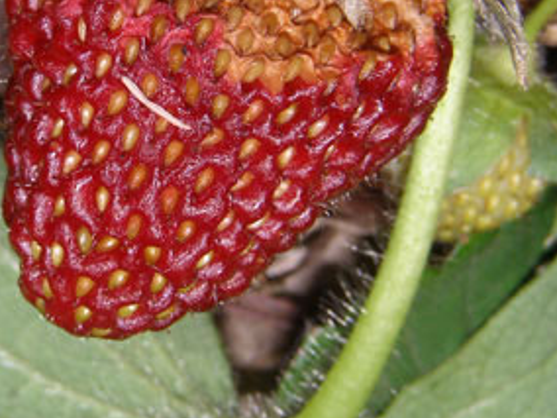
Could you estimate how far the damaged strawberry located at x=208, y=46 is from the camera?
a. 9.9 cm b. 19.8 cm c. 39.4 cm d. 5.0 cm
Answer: a
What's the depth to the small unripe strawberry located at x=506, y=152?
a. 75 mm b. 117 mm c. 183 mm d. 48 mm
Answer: b
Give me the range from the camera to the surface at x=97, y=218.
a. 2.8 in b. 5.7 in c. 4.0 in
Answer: c
